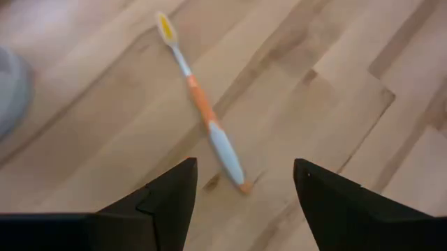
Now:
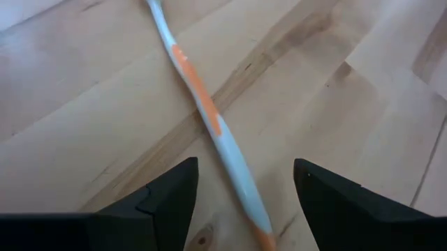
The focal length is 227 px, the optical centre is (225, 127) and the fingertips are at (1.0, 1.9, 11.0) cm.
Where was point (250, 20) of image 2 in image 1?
[242, 45]
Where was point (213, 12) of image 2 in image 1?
[216, 43]
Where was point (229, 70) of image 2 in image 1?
[226, 86]
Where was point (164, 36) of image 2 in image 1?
[183, 69]
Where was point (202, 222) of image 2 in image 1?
[212, 175]
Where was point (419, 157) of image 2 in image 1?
[358, 134]
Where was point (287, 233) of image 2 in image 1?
[259, 180]
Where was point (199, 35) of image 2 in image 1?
[206, 64]
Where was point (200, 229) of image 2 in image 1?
[211, 178]
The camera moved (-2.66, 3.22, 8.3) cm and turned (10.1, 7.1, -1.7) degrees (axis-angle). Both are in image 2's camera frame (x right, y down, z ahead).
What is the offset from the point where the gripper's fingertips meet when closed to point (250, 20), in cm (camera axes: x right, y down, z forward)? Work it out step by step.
Match in image 1: (242, 45)
Lens distortion: small
With the camera's turn undone = (242, 45) rotated by (-10.1, -7.1, 1.7) degrees = (215, 88)
Disparity in y = 88 − 20 = 68 px
Pixels from centre = 88 − 127 = -39 px
Depth = (focal length × move down − pixels from centre × move ahead) ÷ disparity = (227 × 3.22 − (-39) × 8.3) ÷ 68 = (730.94 − (-323.7)) ÷ 68 = 1054.64 ÷ 68 = 15.5 cm
Right of the camera = (x − centre x) × depth ÷ focal length = (250 − 225) × 15.5 ÷ 227 = 1.7 cm
Down from the camera = (y − centre y) × depth ÷ focal length = (20 − 127) × 15.5 ÷ 227 = -7.3 cm
Offset = (right, down, depth) − fingertips = (1.7, -7.3, 15.5) − (1.0, 1.9, 11.0) = (0.7, -9.2, 4.5) cm
Between the fingers? no
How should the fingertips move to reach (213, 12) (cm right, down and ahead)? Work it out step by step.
Match in image 1: (216, 43)
Lens distortion: small
With the camera's turn undone = (216, 43) rotated by (-10.1, -7.1, 1.7) degrees = (190, 85)
Disparity in y = 85 − 12 = 73 px
Pixels from centre = 85 − 127 = -42 px
Depth = (focal length × move down − pixels from centre × move ahead) ÷ disparity = (227 × 3.22 − (-42) × 8.3) ÷ 73 = (730.94 − (-348.6)) ÷ 73 = 1079.54 ÷ 73 = 14.8 cm
Right of the camera = (x − centre x) × depth ÷ focal length = (213 − 225) × 14.8 ÷ 227 = -0.8 cm
Down from the camera = (y − centre y) × depth ÷ focal length = (12 − 127) × 14.8 ÷ 227 = -7.5 cm
Offset = (right, down, depth) − fingertips = (-0.8, -7.5, 14.8) − (1.0, 1.9, 11.0) = (-1.8, -9.4, 3.8) cm
Between the fingers? no
